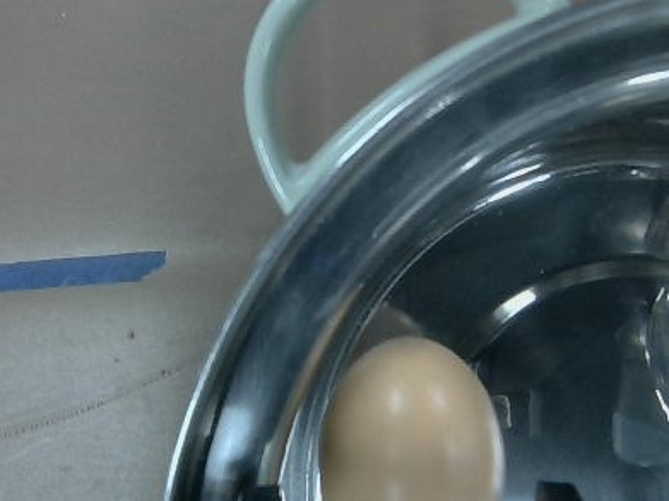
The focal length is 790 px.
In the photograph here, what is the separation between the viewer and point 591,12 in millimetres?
149

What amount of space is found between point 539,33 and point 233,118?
15.1 cm

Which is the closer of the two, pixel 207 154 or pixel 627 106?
pixel 627 106

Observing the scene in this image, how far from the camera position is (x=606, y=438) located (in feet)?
0.781

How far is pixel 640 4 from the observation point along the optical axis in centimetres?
14.8

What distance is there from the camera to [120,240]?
0.281m

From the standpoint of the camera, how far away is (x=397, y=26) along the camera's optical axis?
279 mm

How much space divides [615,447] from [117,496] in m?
0.168

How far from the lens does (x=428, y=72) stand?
0.509 feet

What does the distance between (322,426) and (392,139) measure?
8.5cm

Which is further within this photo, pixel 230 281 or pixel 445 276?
pixel 230 281

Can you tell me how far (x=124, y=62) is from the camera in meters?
0.282

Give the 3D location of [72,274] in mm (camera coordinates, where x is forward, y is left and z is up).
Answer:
(281, 92, -8)

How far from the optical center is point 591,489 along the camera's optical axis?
9.35 inches

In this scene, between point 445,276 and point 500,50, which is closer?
point 500,50

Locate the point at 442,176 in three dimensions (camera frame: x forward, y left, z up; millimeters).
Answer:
(154, -21, 14)

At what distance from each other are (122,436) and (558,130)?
7.55 inches

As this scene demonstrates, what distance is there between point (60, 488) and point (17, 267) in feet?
0.259

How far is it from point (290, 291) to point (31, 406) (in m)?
0.171

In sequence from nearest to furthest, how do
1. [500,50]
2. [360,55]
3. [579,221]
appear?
[500,50]
[579,221]
[360,55]

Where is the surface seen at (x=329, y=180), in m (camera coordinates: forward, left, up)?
(0.148, 0.001, 0.013)

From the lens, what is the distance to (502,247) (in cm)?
22.9

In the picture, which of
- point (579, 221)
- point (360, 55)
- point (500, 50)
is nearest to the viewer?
point (500, 50)
